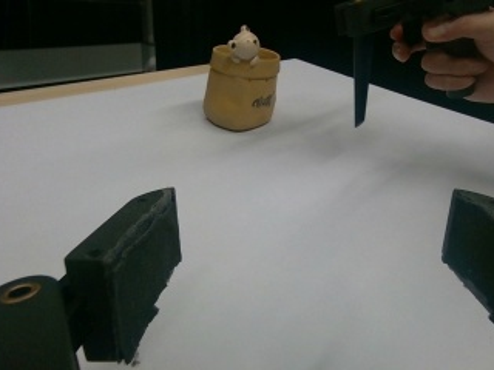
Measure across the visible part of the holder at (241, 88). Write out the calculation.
Physical size ≈ 7.2 cm
Edge pixels: (236, 129), (244, 60)
Size in pixels = sqrt((244 - 236)^2 + (129 - 60)^2) = 69 px
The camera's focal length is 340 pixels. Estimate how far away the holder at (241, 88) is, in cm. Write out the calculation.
Distance from the camera = focal length * physical size / size in pixels = 340 * 7.2 / 69 = 35.5 cm
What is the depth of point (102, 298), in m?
0.061
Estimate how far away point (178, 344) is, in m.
0.166
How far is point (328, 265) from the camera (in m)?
0.228
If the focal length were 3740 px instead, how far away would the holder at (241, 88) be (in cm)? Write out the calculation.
Distance from the camera = focal length * physical size / size in pixels = 3740 * 7.2 / 69 = 390.3 cm
